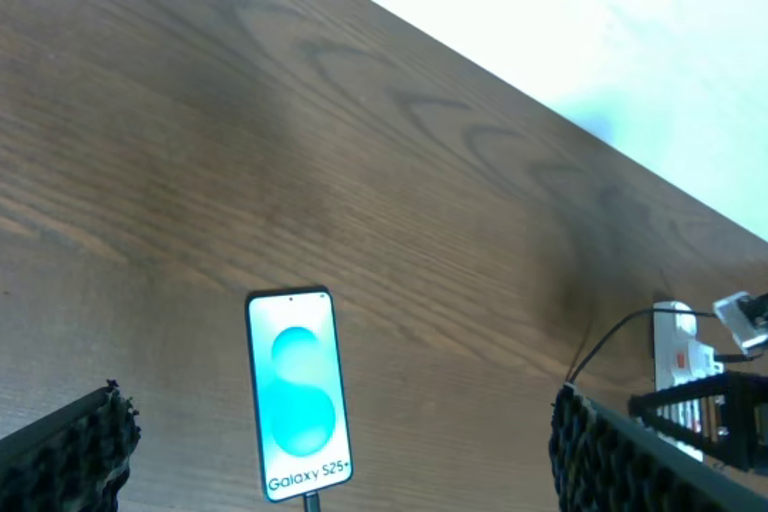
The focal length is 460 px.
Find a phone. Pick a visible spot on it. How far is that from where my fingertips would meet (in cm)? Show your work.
Where the fingertips would meet: at (343, 420), depth ~ 9.5 cm
Phone: at (295, 361), depth ~ 37.3 cm
Forward = object depth - fingertip depth = 37.3 - 9.5 = 27.8 cm
Right of the fingertips ~ -4.2 cm
Down from the fingertips ~ 5.1 cm
Straight-line distance = sqrt(forward**2 + right**2 + down**2) = sqrt(27.8**2 + (-4.2)**2 + 5.1**2) = 28.6 cm
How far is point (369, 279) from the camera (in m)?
0.430
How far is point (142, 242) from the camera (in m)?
0.346
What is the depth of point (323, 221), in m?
0.421
